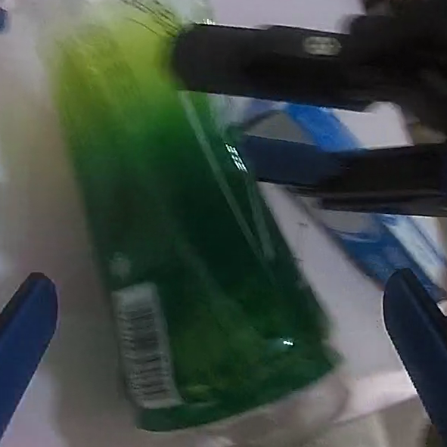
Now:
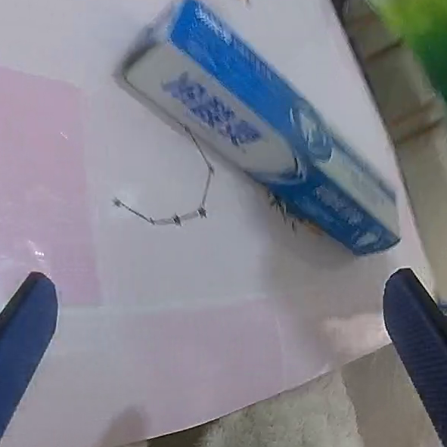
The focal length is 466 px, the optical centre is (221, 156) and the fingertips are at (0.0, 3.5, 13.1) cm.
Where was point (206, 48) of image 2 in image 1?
[310, 118]
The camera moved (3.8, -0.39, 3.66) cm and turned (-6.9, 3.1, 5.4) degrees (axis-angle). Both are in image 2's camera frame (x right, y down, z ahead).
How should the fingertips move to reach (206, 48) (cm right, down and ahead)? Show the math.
In image 1: (310, 118)
Lens distortion: small
Corrected for the turn = (310, 118) rotated by (6.9, -3.1, -5.4) degrees = (279, 54)
Disparity in x = 279 − 206 = 73 px
Pixels from centre = 279 − 221 = 58 px
Depth = (focal length × move right − pixels from centre × move ahead) / disparity = (466 × 3.8 − 58 × 3.66) / 73 = (1770.8 − 212.28) / 73 = 1558.52 / 73 = 21.3 cm
Right of the camera = (x − centre x) × depth / focal length = (206 − 221) × 21.3 / 466 = -0.7 cm
Down from the camera = (y − centre y) × depth / focal length = (48 − 156) × 21.3 / 466 = -4.9 cm
Offset = (right, down, depth) − fingertips = (-0.7, -4.9, 21.3) − (0.0, 3.5, 13.1) = (-0.7, -8.4, 8.2) cm
If I closed now, would that point be between the fingertips? no
